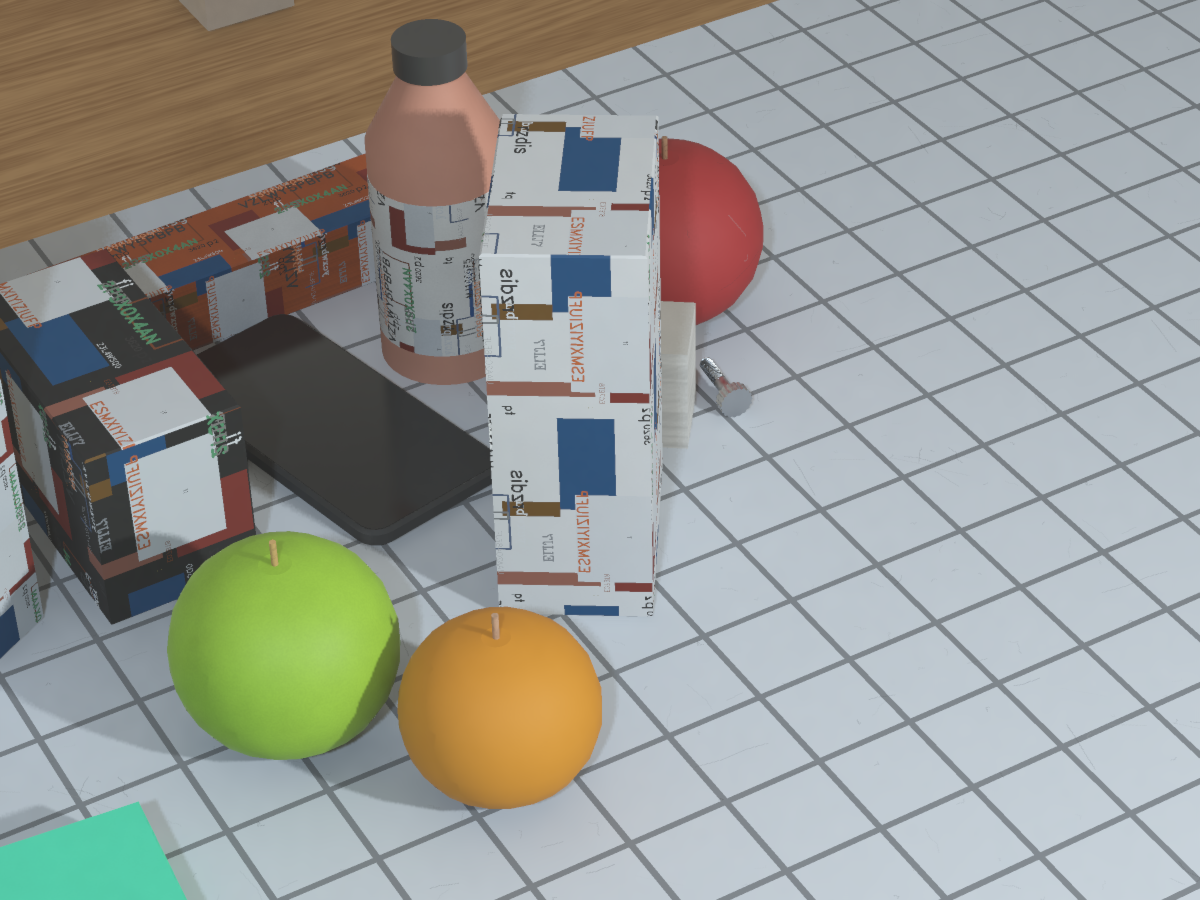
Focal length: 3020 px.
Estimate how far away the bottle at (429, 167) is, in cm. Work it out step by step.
Physical span ≈ 15.8 cm
Edges: (418, 381), (438, 19)
Apparent span = √((438 - 418)² + (381 - 19)²) = 363 px
Distance from the camera = focal length × physical span / apparent span = 3020 × 15.8 / 363 = 131.4 cm
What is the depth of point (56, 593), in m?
1.172
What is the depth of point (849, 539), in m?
1.187
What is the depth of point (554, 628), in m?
1.059
